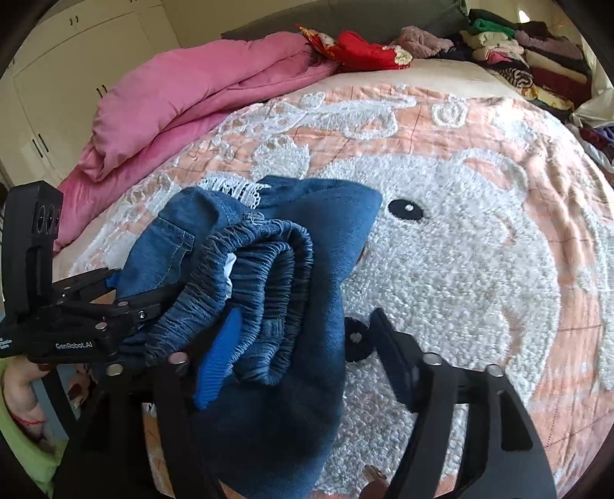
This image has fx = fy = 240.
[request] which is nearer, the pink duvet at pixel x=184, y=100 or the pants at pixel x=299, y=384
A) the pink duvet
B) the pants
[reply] B
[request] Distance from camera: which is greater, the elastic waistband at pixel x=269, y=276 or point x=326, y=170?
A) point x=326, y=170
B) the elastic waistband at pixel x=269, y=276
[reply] A
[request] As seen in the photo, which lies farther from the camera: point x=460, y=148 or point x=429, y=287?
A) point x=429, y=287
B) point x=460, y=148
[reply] B
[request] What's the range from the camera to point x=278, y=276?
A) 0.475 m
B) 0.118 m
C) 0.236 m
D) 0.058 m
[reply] B
